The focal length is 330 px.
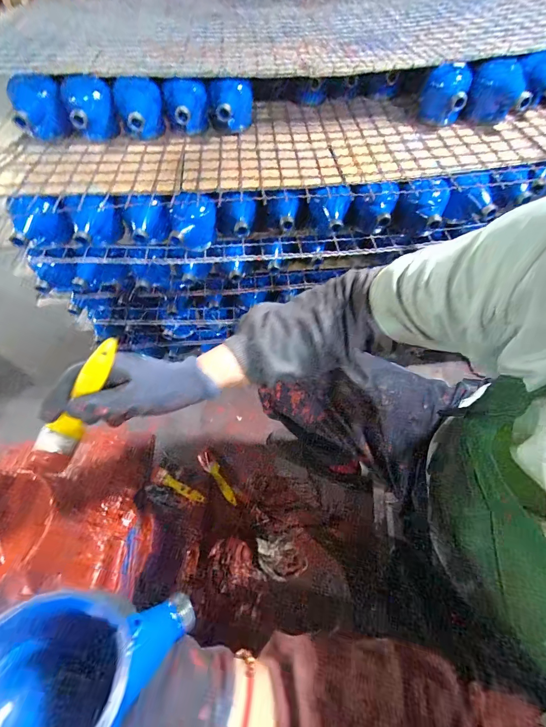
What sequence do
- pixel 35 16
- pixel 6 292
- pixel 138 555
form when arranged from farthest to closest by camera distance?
pixel 6 292, pixel 35 16, pixel 138 555

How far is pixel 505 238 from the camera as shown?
24.9 centimetres

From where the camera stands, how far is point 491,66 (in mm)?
615

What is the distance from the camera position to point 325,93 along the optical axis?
71.4 centimetres

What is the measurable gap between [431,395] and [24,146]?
2.744 feet

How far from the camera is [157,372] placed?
338 mm

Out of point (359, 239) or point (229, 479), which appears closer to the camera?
point (359, 239)

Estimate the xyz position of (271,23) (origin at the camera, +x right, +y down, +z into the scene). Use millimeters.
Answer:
(-4, -726, 705)

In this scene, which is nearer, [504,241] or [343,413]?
[504,241]

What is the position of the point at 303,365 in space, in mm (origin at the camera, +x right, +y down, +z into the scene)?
(36, 2, 390)

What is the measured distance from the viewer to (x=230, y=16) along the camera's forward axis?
73.2cm

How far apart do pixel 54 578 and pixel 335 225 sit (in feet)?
2.266

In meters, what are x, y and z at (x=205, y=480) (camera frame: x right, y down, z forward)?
(-0.165, 0.285, 0.806)

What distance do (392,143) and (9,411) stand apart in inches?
44.40

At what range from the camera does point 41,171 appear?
0.559 meters

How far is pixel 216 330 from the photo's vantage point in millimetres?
871

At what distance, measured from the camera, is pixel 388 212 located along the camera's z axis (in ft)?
1.991

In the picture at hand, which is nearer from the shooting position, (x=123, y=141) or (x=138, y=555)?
(x=138, y=555)

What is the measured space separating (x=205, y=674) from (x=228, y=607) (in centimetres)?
51.8

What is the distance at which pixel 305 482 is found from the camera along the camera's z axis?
812 millimetres

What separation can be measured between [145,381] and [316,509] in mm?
609

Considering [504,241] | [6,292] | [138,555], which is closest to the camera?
[504,241]

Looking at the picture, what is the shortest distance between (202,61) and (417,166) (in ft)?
1.384
